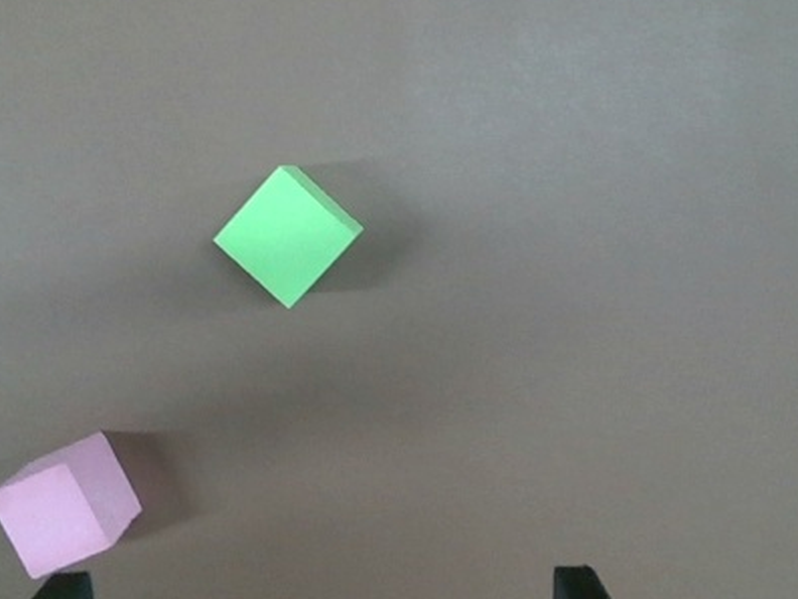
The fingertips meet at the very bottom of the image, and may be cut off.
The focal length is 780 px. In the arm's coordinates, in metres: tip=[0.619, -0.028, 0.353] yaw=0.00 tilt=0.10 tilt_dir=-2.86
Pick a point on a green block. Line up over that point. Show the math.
Green block: pixel (289, 232)
Spot straight below the gripper: (407, 307)
Error right in the picture ≈ -0.066 m
Error up in the picture ≈ 0.054 m
Picture right, in the arm's axes = (cos(yaw), sin(yaw)) = (cos(0.00), sin(0.00)) = (1.000, 0.000)
Picture up, in the arm's axes = (-sin(yaw), cos(yaw)) = (0.000, 1.000)
Move = error right * picture right + error up * picture up = -0.066 * (1.000, 0.000) + 0.054 * (0.000, 1.000) = (-0.066, 0.054) m
Goal = tip + move = (0.619, -0.028) + (-0.066, 0.054) = (0.553, 0.026) m
Distance to move = sqrt((-0.066)^2 + 0.054^2) = 0.085 m
Lined up already (within 0.02 m)? 0.085 >= 0.02, so no
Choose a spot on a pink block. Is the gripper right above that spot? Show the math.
Pink block: pixel (65, 509)
Spot straight below the gripper: (407, 307)
Error right in the picture ≈ -0.213 m
Error up in the picture ≈ -0.118 m
Picture right, in the arm's axes = (cos(yaw), sin(yaw)) = (cos(0.00), sin(0.00)) = (1.000, 0.000)
Picture up, in the arm's axes = (-sin(yaw), cos(yaw)) = (0.000, 1.000)
Move = error right * picture right + error up * picture up = -0.213 * (1.000, 0.000) + (-0.118) * (0.000, 1.000) = (-0.213, -0.118) m
Goal = tip + move = (0.619, -0.028) + (-0.213, -0.118) = (0.406, -0.146) m
Distance to move = sqrt((-0.213)^2 + (-0.118)^2) = 0.244 m
Lined up (within 0.02 m)? 0.244 >= 0.02, so no
